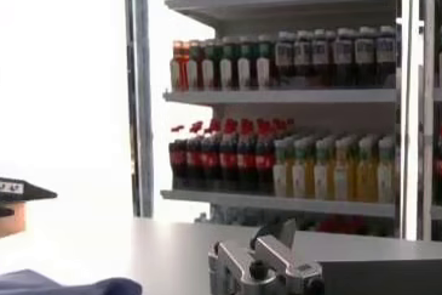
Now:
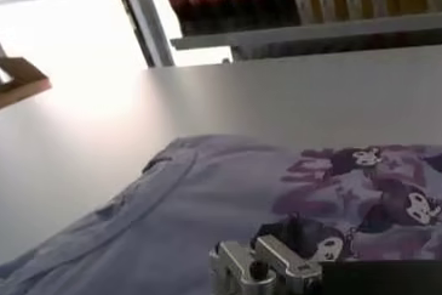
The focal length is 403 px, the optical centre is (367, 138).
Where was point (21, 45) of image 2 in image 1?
[14, 168]
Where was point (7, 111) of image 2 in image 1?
[18, 236]
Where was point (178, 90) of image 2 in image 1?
[163, 241]
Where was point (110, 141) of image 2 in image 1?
[104, 274]
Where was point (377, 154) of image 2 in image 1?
out of view
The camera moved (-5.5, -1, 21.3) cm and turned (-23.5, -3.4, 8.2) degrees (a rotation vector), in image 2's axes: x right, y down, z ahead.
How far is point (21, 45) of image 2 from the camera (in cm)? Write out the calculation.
Match in image 1: (14, 168)
Lens distortion: too large to triangulate
Depth ≈ 236.9 cm
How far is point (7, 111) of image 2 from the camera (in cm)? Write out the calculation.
Match in image 1: (18, 236)
Lens distortion: small
With the camera's turn undone = (18, 236) rotated by (23.5, 3.4, -8.2) degrees = (74, 112)
Disparity in x = 74 − 7 = 67 px
Pixels from centre = 74 − 367 = -293 px
Depth = (focal length × move right − pixels from centre × move ahead) ÷ disparity = (403 × (-5.5) − (-293) × 21.3) ÷ 67 = (-2216.5 − (-6240.9)) ÷ 67 = 4024.4 ÷ 67 = 60.1 cm
